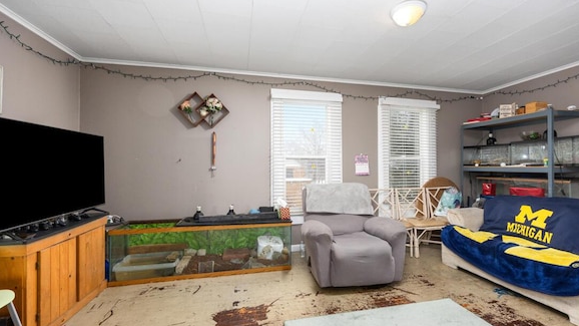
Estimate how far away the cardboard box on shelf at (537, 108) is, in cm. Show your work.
Endpoints: (524, 109), (547, 104)
Real size ~ 29.6 cm
Size in pixels = sqrt((547 - 524)**2 + (109 - 104)**2) = 24 px
Focal length ~ 270 px
Depth = focal length * real size / size in pixels = 270 * 29.6 / 24 = 333.0 cm
